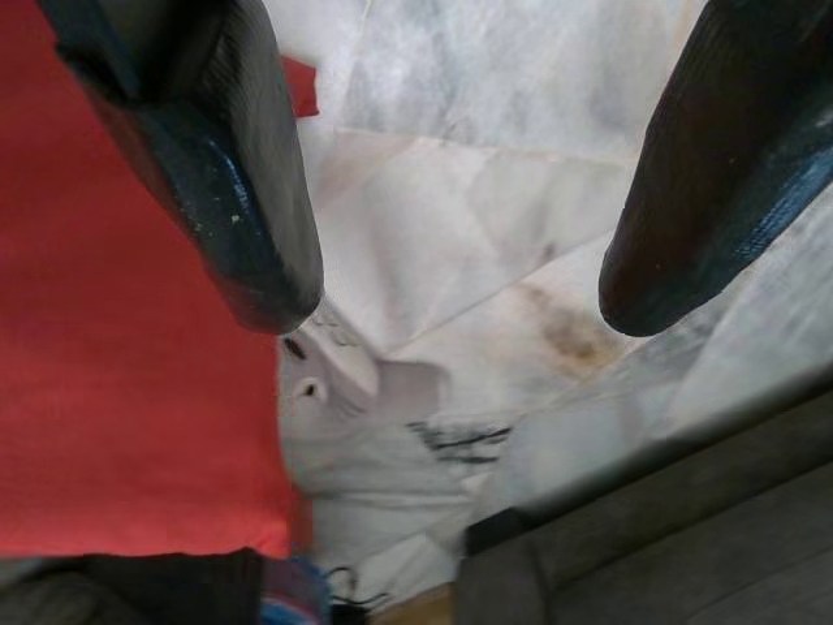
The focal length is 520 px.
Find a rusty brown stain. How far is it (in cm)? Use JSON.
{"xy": [582, 345], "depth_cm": 90.6}
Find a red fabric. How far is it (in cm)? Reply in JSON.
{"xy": [165, 465], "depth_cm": 27.1}
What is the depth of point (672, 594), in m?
0.80
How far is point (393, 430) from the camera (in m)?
0.96
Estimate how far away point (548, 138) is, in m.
0.72
